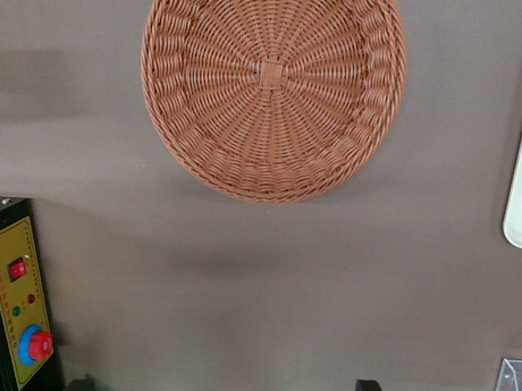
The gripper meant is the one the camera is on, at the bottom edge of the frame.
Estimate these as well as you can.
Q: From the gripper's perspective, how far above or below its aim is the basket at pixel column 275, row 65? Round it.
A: up 20 cm
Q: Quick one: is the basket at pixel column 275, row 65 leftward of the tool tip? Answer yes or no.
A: no
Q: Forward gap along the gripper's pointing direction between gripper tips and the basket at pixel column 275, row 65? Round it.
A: approx. 40 cm
